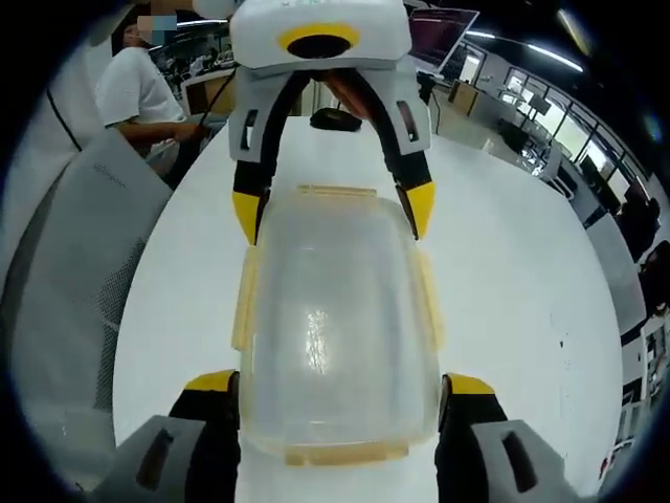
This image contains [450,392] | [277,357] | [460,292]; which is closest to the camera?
[450,392]

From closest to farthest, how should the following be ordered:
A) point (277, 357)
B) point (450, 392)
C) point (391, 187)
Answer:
point (450, 392) < point (277, 357) < point (391, 187)

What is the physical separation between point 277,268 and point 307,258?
0.091 ft

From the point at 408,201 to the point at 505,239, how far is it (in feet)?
0.837

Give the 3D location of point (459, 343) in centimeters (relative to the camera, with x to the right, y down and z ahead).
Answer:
(12.3, 7.7, 18.7)

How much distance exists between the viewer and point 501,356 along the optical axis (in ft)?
0.590

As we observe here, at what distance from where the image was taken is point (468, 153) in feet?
1.347

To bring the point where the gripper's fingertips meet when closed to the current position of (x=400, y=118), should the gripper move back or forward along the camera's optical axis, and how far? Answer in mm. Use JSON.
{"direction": "back", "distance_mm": 25}

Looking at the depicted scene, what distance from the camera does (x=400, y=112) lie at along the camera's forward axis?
104 mm

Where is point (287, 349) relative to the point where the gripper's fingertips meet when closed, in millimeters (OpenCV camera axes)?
(-47, 5, 23)

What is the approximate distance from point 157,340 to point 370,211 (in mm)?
252

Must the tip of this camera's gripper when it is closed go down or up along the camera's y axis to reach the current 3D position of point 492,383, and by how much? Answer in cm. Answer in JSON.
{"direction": "down", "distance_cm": 6.7}

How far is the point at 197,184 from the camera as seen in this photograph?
0.876 feet

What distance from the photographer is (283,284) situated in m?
0.180

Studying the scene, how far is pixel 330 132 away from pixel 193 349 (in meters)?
0.407

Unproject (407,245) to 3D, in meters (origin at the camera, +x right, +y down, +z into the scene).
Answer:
(0.068, -0.020, 0.202)

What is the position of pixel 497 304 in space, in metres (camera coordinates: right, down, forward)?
(0.196, 0.046, 0.213)

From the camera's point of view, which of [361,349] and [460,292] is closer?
[361,349]

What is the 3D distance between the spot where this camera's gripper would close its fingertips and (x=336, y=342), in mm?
31

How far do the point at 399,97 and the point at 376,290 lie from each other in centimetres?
14.6

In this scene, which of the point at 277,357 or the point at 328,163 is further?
the point at 328,163

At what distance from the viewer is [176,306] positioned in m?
0.178

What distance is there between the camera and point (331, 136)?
0.356 meters

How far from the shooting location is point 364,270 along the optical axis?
19.2 centimetres

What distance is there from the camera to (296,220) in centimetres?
20.6

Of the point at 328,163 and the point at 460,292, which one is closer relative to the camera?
the point at 460,292

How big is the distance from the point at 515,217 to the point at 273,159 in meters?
0.422
